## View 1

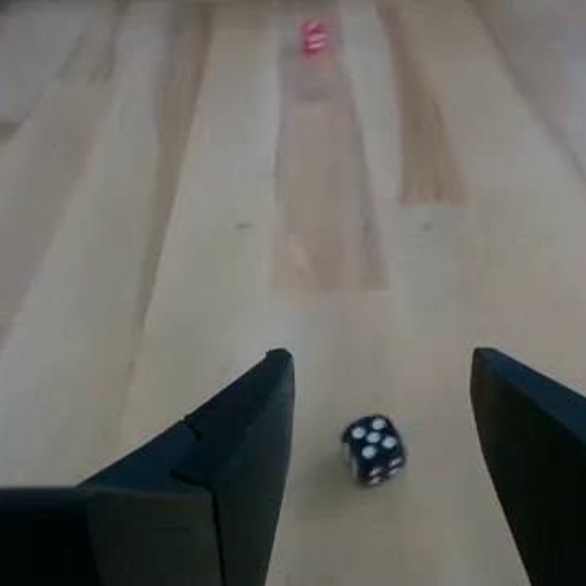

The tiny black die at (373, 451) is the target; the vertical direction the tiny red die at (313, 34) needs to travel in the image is down.
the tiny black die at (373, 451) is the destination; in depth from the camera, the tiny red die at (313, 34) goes closer
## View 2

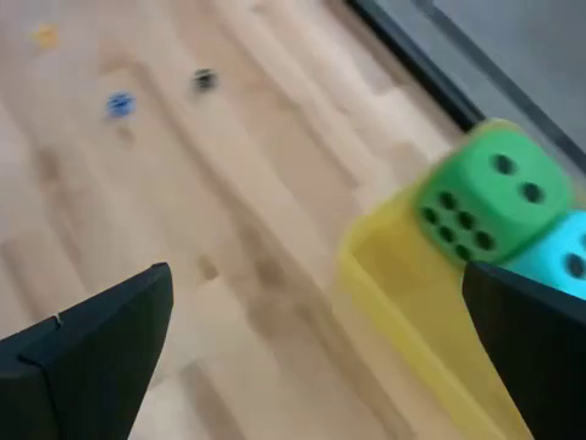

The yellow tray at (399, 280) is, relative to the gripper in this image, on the right.
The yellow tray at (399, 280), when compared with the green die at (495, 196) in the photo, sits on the left.
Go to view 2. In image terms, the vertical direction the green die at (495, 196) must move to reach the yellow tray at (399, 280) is down.
